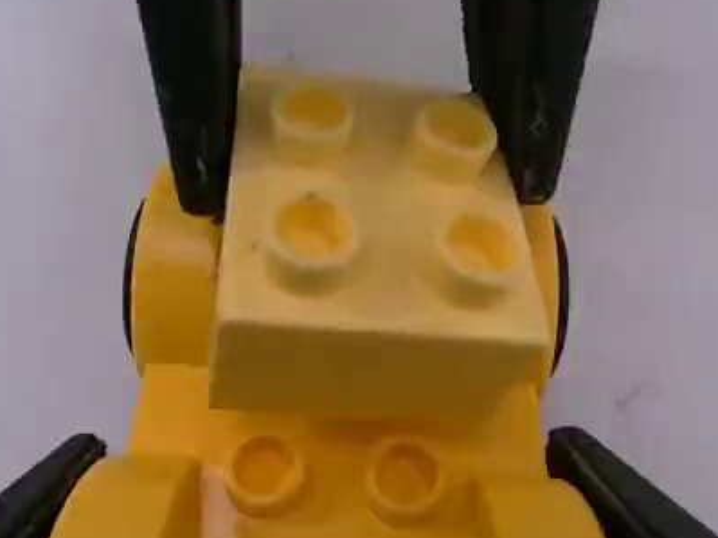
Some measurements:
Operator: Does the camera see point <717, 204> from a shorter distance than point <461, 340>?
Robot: No
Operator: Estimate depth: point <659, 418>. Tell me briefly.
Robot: Somewhere near 4.5 in.
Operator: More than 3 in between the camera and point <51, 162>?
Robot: Yes
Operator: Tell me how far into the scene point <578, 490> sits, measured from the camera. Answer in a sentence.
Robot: The camera is 3.3 in from point <578, 490>.
